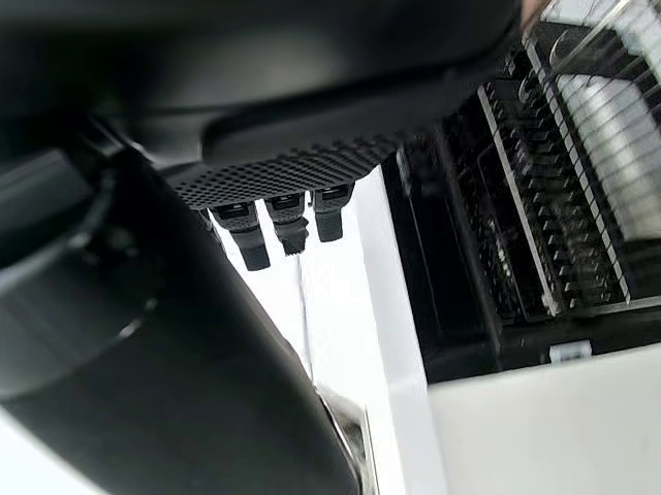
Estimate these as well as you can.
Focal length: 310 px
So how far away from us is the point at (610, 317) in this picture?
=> Approximately 35.4 centimetres
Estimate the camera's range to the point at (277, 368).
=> Approximately 6.3 centimetres
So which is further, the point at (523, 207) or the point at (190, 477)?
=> The point at (523, 207)
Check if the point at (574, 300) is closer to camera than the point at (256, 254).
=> No
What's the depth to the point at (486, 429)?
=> Approximately 31.6 centimetres
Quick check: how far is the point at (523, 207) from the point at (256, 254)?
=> Approximately 35.8 centimetres
